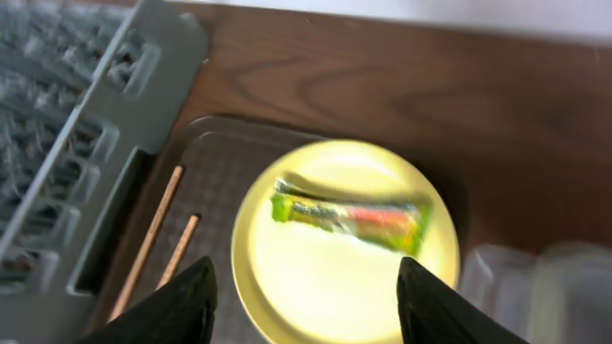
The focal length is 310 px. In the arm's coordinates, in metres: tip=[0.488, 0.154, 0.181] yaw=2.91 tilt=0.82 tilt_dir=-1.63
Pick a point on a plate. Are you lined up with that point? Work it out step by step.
Plate: at (316, 277)
Going straight down, the gripper lands at: (343, 289)
Error right in the image ≈ -0.024 m
Error up in the image ≈ 0.010 m
Image right, in the arm's axes = (cos(yaw), sin(yaw)) = (cos(2.91), sin(2.91)) = (-0.973, 0.230)
Image up, in the arm's axes = (-sin(yaw), cos(yaw)) = (-0.230, -0.973)
Move = error right * image right + error up * image up = -0.024 * (-0.973, 0.230) + 0.010 * (-0.230, -0.973) = (0.021, -0.015) m
New position = tip + move = (0.488, 0.154) + (0.021, -0.015) = (0.509, 0.139) m
Distance to move = sqrt(0.021^2 + (-0.015)^2) = 0.026 m
Lined up (within 0.02 m)? 0.026 >= 0.02, so no
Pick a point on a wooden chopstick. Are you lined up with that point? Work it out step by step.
Wooden chopstick: at (160, 214)
Going straight down, the gripper lands at: (343, 289)
Error right in the image ≈ -0.183 m
Error up in the image ≈ 0.071 m
Image right, in the arm's axes = (cos(yaw), sin(yaw)) = (cos(2.91), sin(2.91)) = (-0.973, 0.230)
Image up, in the arm's axes = (-sin(yaw), cos(yaw)) = (-0.230, -0.973)
Move = error right * image right + error up * image up = -0.183 * (-0.973, 0.230) + 0.071 * (-0.230, -0.973) = (0.162, -0.111) m
New position = tip + move = (0.488, 0.154) + (0.162, -0.111) = (0.650, 0.043) m
Distance to move = sqrt(0.162^2 + (-0.111)^2) = 0.196 m
Lined up (within 0.02 m)? 0.196 >= 0.02, so no
